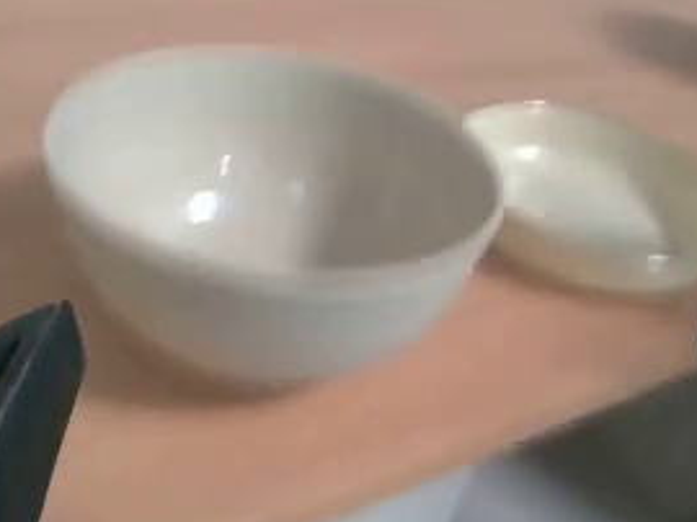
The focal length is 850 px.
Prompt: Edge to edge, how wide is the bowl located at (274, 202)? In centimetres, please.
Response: 13.1 centimetres

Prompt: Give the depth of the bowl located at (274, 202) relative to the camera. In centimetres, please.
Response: 32.8 centimetres

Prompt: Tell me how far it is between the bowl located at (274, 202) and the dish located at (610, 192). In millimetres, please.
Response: 205 millimetres

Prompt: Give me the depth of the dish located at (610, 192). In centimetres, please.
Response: 44.2 centimetres

